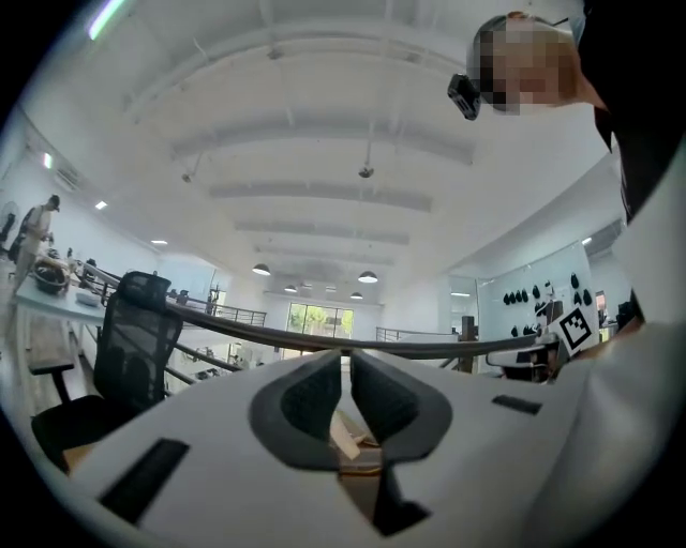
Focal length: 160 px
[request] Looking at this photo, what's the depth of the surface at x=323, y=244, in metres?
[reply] 5.28 m.
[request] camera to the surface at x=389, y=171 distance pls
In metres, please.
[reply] 2.60 m.
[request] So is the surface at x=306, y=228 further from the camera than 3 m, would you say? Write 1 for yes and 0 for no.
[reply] 1
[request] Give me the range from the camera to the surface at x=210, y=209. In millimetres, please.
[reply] 3461 mm.
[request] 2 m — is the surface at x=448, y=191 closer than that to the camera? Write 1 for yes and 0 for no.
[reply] 0
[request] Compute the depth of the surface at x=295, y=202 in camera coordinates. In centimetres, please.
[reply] 367 cm.
